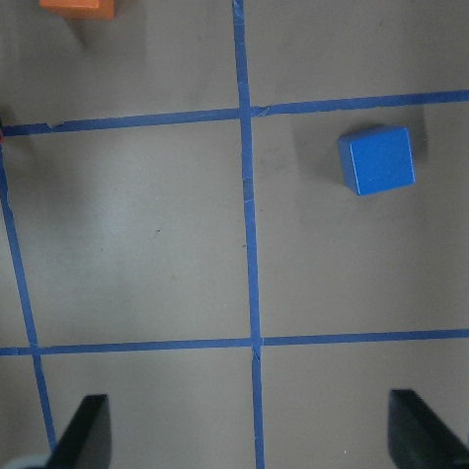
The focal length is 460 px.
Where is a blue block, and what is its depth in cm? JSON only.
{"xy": [375, 155], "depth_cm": 38.6}
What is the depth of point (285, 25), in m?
0.409
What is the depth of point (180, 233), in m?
0.467
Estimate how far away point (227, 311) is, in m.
0.488
